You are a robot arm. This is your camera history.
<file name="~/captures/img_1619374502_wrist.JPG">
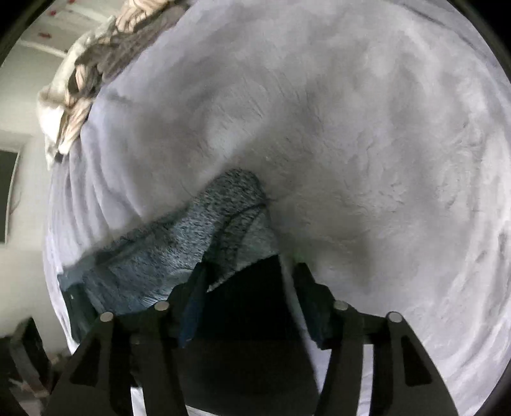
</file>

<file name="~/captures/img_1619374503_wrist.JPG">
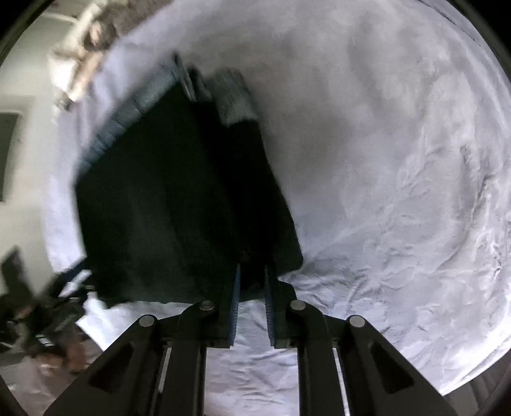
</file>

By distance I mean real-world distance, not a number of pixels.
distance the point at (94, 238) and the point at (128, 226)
8.8 centimeters

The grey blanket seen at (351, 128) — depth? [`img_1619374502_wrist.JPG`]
10.5 centimeters

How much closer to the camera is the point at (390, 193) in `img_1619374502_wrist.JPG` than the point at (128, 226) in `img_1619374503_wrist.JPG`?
9.3 centimeters

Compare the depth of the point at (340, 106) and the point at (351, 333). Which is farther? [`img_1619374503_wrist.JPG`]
The point at (340, 106)

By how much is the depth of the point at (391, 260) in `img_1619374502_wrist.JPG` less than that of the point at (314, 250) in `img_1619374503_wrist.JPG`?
3.3 centimeters

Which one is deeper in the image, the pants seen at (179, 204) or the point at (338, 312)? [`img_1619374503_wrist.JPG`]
The pants seen at (179, 204)

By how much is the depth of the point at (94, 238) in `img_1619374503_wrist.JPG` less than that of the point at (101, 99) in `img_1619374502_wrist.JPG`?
10.6 centimeters

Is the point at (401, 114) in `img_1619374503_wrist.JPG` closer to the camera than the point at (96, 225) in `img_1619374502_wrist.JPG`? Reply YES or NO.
YES

